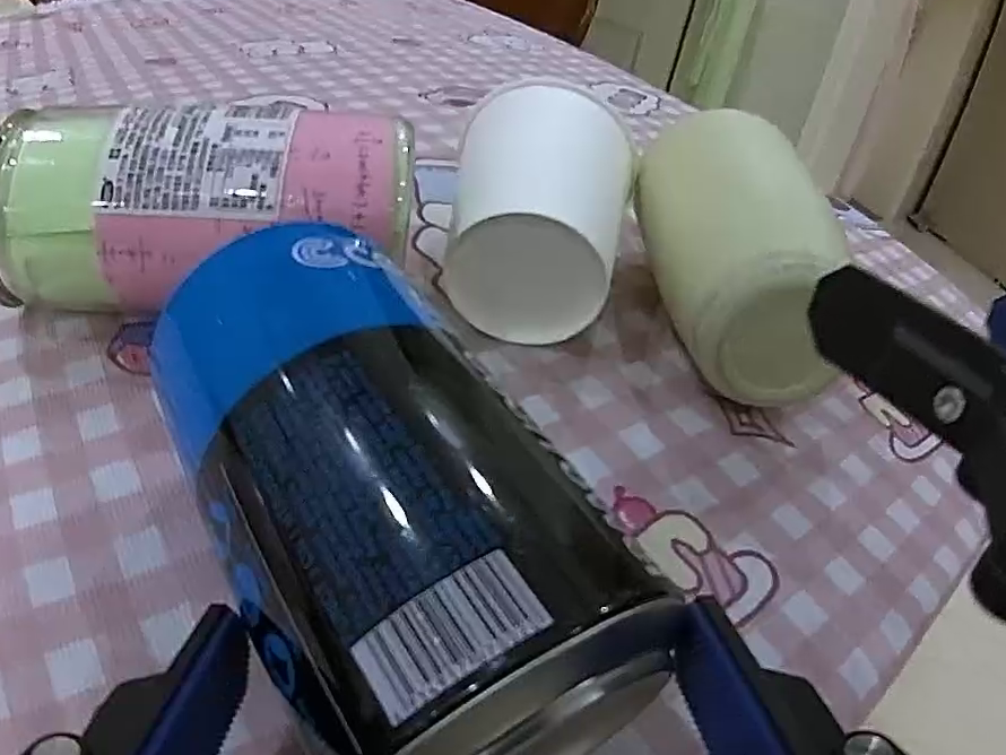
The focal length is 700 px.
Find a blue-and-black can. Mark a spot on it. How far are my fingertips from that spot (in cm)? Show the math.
Where the fingertips would meet: at (455, 610), depth ≈ 13.1 cm
Blue-and-black can: at (454, 624), depth ≈ 8.8 cm
Ahead = object depth - fingertip depth = 8.8 - 13.1 = -4.3 cm
Right of the fingertips ≈ 0.0 cm
Down from the fingertips ≈ -1.0 cm
Total distance = √(ahead² + right² + down²) = √((-4.3)² + 0.0² + (-1.0)²) = 4.4 cm
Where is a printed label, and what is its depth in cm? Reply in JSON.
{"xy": [172, 161], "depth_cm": 16.4}
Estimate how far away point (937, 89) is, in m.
2.299
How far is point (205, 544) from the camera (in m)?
0.160
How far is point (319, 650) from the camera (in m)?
0.093
